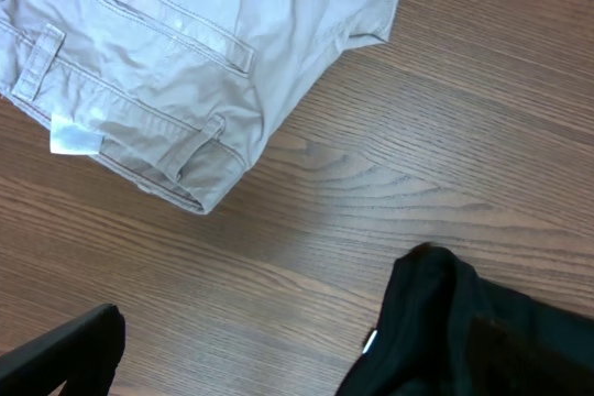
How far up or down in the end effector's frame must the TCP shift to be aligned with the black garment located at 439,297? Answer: Down: 6.4 inches
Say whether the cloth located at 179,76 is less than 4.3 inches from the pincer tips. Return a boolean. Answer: False
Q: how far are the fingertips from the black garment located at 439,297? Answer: 11.3 inches
